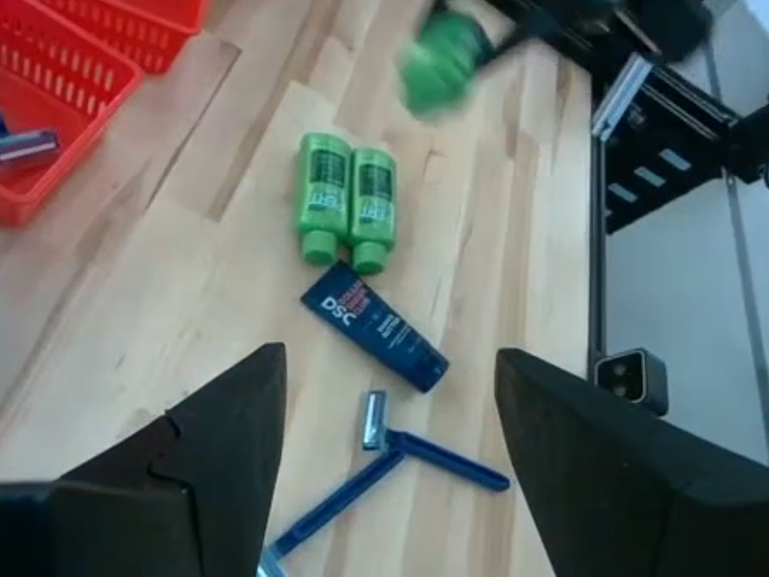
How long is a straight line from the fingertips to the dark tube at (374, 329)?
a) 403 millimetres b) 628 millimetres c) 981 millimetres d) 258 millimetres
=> d) 258 millimetres
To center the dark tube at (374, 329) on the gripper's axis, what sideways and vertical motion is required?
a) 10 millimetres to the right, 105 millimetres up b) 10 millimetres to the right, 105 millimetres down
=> b) 10 millimetres to the right, 105 millimetres down
